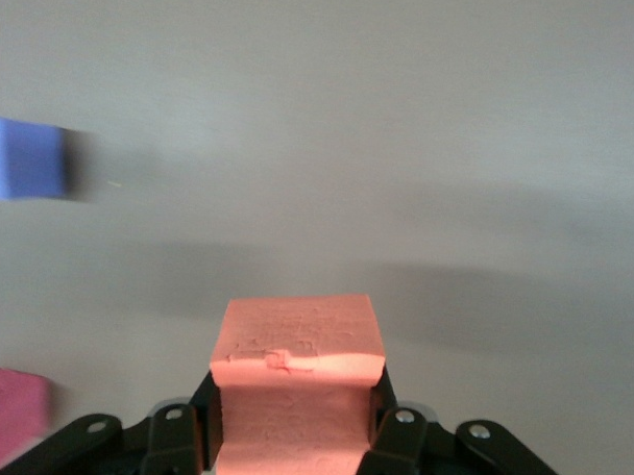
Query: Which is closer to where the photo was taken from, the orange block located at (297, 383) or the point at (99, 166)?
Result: orange block located at (297, 383)
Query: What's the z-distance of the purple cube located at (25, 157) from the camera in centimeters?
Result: 31.9
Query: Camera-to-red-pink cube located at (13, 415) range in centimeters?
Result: 36.6
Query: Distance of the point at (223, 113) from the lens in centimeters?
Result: 33.2
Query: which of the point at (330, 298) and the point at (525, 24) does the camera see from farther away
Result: point at (525, 24)
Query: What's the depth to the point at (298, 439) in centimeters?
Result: 13.9
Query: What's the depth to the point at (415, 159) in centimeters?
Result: 32.4
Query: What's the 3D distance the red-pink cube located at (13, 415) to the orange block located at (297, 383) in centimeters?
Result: 37.1
